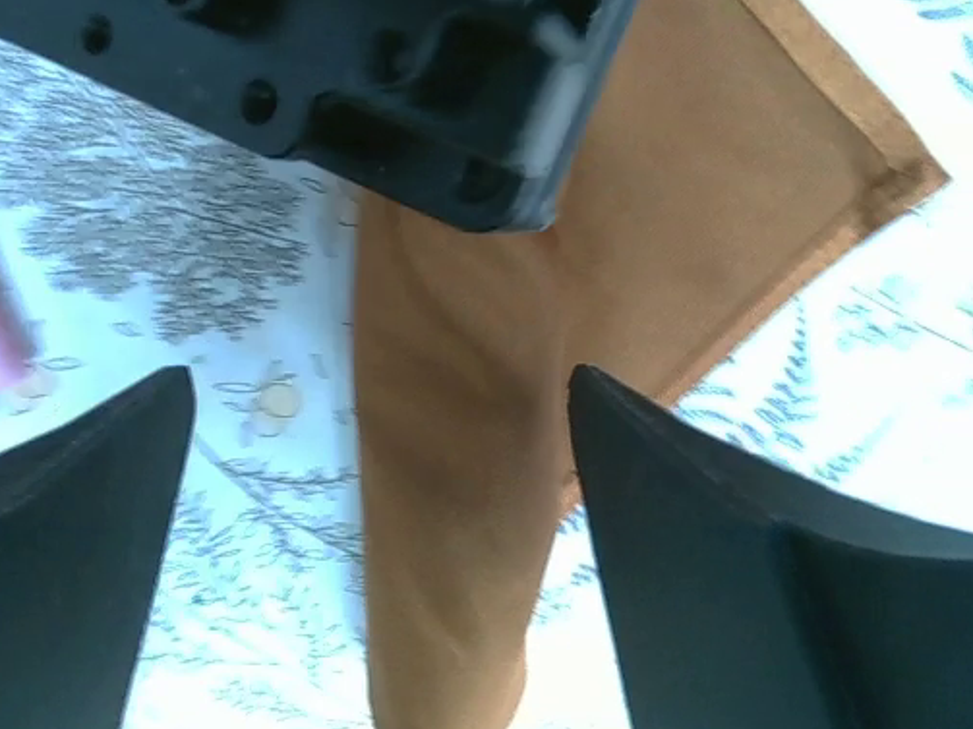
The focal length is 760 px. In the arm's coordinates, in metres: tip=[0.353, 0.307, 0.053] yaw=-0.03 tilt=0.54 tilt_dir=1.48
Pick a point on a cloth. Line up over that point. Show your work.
Cloth: at (124, 231)
Going straight down, the gripper lands at: (375, 326)
Gap right in the picture ≈ -0.058 m
Gap up in the picture ≈ 0.022 m
Picture right, in the arm's axes = (cos(yaw), sin(yaw)) = (cos(-0.03), sin(-0.03)) = (1.000, -0.030)
Picture up, in the arm's axes = (-sin(yaw), cos(yaw)) = (0.030, 1.000)
Move = gap right · picture right + gap up · picture up = -0.058 · (1.000, -0.030) + 0.022 · (0.030, 1.000) = (-0.057, 0.024) m
Target = tip + move = (0.353, 0.307) + (-0.057, 0.024) = (0.296, 0.331) m
Distance to move = √((-0.057)² + 0.024²) = 0.062 m
Lined up before moving (within 0.02 m)? 0.062 ≥ 0.02, so no
